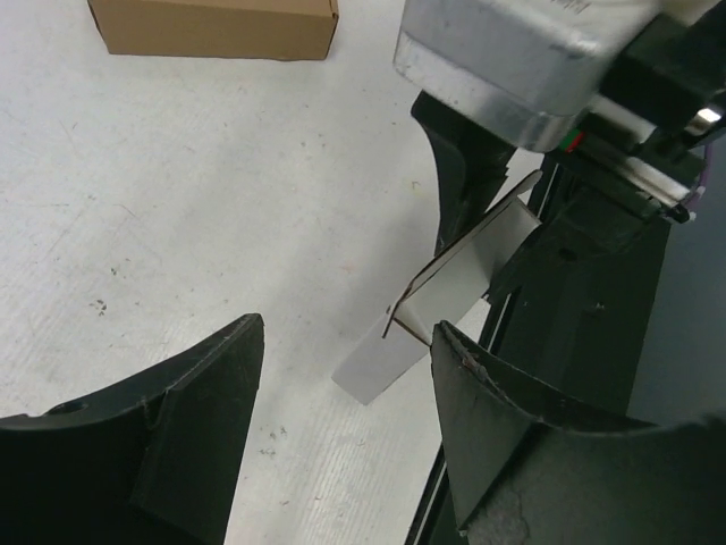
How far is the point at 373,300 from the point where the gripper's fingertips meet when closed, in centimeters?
20.8

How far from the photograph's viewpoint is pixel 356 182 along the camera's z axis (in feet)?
1.25

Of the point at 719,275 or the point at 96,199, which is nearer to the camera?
the point at 96,199

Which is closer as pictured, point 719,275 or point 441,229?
point 441,229

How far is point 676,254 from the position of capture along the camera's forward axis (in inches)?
18.07

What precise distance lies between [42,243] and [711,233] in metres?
0.63

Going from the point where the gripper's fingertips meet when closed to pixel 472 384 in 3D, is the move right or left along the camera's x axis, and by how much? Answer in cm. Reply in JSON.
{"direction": "right", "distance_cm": 2.8}

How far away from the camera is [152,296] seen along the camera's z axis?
1.028ft

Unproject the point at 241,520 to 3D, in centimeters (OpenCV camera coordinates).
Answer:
(-7.9, 16.0, 29.2)

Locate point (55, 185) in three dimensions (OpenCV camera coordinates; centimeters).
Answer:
(-21.8, -6.6, 31.5)

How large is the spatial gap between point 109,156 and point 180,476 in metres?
0.32

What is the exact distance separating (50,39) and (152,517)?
1.328 feet

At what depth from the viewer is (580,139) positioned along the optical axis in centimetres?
13.0

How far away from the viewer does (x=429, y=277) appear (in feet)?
0.69

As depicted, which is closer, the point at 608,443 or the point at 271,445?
the point at 608,443

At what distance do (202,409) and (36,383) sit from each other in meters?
0.26

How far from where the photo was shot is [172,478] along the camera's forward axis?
81 millimetres

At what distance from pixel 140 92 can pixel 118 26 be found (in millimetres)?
46

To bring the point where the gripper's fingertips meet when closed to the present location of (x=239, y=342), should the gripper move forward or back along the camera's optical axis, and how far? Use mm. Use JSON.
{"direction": "back", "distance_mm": 27}

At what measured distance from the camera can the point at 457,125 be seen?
0.17 m

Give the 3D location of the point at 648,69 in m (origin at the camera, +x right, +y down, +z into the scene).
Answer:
(0.050, -0.036, 0.076)

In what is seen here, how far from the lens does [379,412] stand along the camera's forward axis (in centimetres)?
33.5

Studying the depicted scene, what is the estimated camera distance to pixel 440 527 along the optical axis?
1.062ft

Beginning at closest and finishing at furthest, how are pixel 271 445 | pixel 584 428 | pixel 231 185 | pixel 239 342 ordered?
pixel 584 428 → pixel 239 342 → pixel 271 445 → pixel 231 185

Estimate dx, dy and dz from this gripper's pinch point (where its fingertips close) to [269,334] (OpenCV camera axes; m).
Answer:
(-0.062, 0.025, 0.179)

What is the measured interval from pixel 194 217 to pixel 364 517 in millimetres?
251

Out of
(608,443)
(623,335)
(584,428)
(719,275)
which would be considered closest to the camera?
(608,443)
